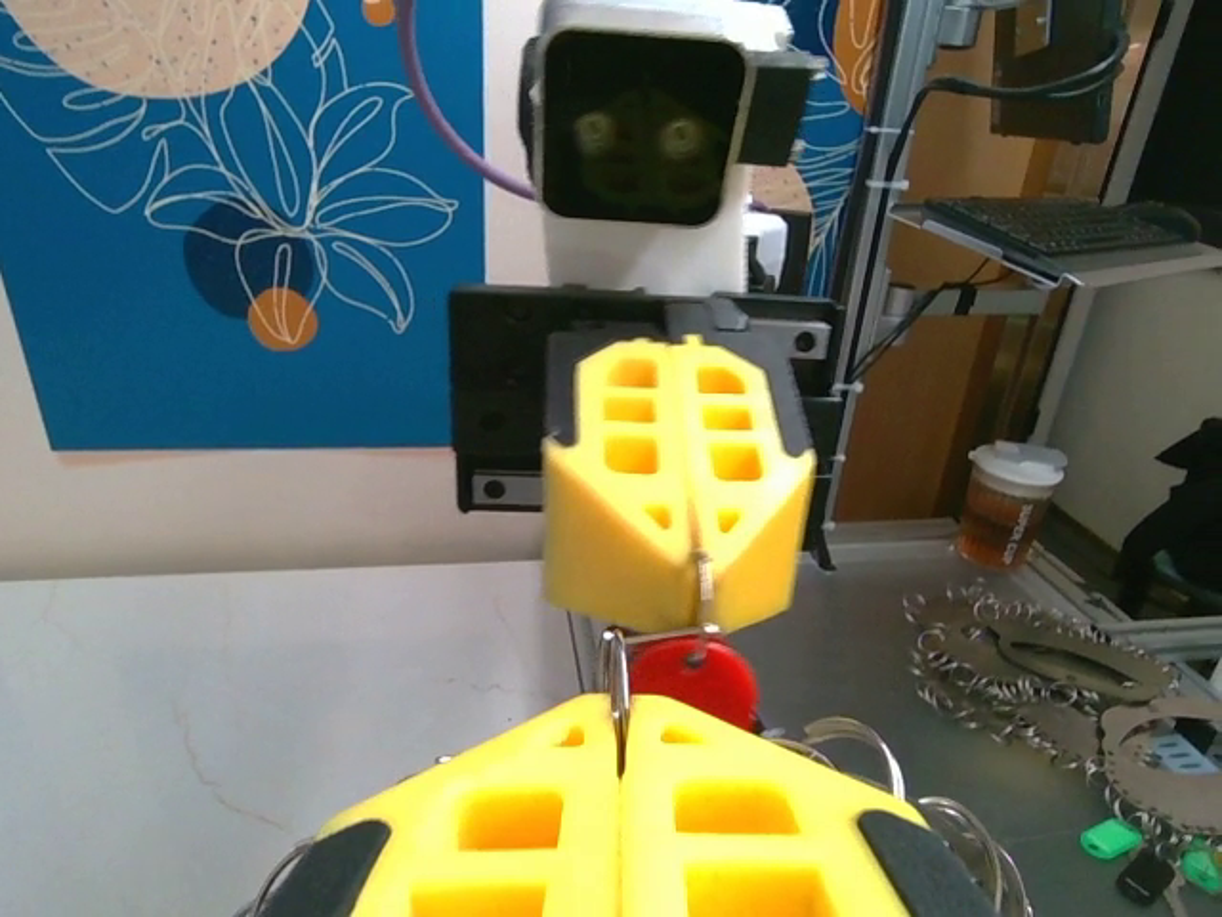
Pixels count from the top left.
Which lateral direction should the cup be displaced in so that it is horizontally centred in the frame, the camera remaining stationary?
Answer:
left
Would moving the keyboard @ 1045,228 left or right bring it to the horizontal centre of the image?
Answer:
left
On screen, must the keyboard @ 1045,228 move down or up to reach the cup?
Answer:
down
